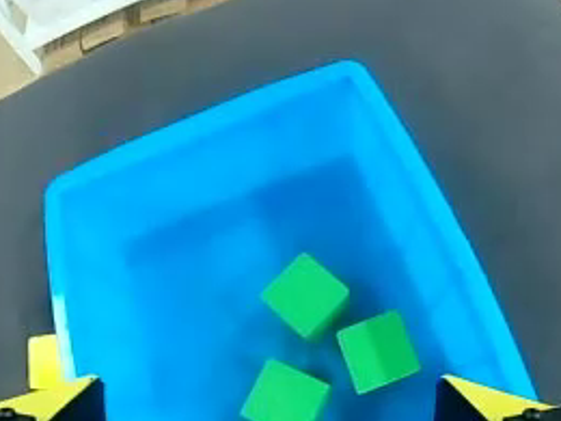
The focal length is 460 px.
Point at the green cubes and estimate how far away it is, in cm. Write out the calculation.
Location: (305, 299)
Edge pixels: (283, 272), (333, 322)
Size in the image = √((333 - 283)² + (322 - 272)²) = 71 px
Physical size ≈ 3.2 cm
Distance = focal length × physical size / size in the image = 460 × 3.2 / 71 = 20.7 cm
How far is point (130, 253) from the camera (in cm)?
26.1
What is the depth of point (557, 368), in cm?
20.1
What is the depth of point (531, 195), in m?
0.241
